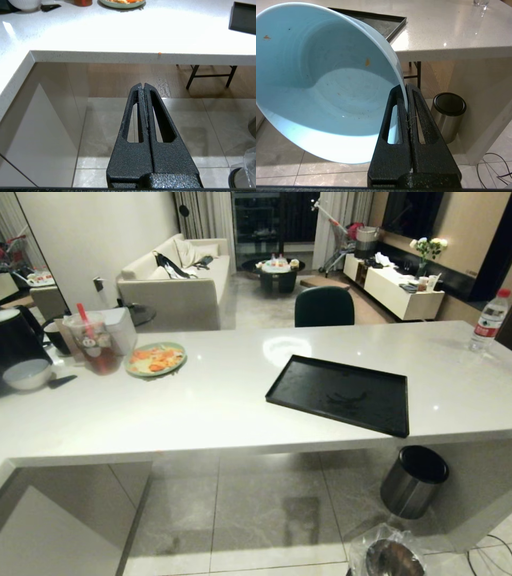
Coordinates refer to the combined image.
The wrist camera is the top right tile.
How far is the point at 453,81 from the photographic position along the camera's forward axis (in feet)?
4.128

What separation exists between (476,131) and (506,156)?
14.58 inches

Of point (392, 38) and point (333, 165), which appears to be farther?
point (333, 165)

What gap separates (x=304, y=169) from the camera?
1.126m

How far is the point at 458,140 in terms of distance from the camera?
1209 mm

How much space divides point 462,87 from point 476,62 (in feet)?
0.743

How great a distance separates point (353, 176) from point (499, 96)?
0.942 meters

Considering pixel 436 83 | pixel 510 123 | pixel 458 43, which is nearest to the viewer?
pixel 458 43

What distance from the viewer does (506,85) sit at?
709 millimetres

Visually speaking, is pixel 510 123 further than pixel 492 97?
Yes

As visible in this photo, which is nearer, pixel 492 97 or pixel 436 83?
pixel 492 97

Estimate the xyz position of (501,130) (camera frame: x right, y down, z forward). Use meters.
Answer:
(0.570, 0.171, 0.804)

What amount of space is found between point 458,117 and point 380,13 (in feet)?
2.359

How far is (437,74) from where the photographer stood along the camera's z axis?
180.4cm

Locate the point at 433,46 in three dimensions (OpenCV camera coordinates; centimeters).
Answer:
(14.7, -14.7, 50.6)

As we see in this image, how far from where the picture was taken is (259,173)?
112.8 cm

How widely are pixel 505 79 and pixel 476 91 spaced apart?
0.796ft

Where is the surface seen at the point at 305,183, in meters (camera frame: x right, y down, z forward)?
(-0.480, 0.534, 1.053)

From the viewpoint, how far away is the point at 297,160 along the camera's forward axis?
1.175 m

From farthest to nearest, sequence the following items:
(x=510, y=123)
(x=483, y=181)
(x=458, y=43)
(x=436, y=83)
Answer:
(x=436, y=83)
(x=510, y=123)
(x=483, y=181)
(x=458, y=43)

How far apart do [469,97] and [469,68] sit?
178 millimetres

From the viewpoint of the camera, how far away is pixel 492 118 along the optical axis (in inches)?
32.32

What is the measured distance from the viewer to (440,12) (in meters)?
0.710
